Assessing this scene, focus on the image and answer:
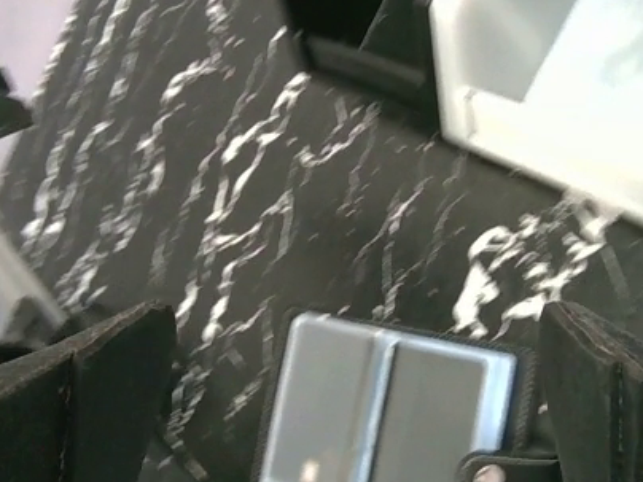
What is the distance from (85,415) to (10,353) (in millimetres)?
438

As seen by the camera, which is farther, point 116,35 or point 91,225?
point 116,35

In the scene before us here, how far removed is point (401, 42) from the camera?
13.92 inches

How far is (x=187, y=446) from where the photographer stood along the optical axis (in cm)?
40.4

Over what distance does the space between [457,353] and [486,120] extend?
105mm

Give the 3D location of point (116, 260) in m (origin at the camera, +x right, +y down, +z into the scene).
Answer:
(-0.159, 0.015, 0.509)

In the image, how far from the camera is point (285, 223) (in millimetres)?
390

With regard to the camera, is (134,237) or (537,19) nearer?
(537,19)

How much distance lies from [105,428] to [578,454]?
0.278 ft

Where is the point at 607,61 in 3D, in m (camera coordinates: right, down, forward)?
(0.129, -0.081, 0.269)

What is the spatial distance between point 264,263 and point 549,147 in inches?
8.12

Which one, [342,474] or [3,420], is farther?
[342,474]

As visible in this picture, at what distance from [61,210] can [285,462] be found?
0.365 metres

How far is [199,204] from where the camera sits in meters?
0.454

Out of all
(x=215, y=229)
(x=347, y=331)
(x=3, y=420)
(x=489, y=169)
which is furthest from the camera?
(x=215, y=229)

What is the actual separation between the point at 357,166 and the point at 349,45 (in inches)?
2.73

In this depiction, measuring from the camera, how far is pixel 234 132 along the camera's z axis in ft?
1.464

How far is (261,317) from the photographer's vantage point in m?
0.386

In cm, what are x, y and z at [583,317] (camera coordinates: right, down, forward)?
(5.3, 1.5, 12.2)

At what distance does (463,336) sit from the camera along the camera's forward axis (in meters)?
0.291

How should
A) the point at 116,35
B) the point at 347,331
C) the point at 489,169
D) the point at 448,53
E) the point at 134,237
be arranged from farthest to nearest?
the point at 116,35, the point at 134,237, the point at 347,331, the point at 489,169, the point at 448,53

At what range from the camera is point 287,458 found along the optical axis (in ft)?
1.093

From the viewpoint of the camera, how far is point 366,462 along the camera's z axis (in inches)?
11.78
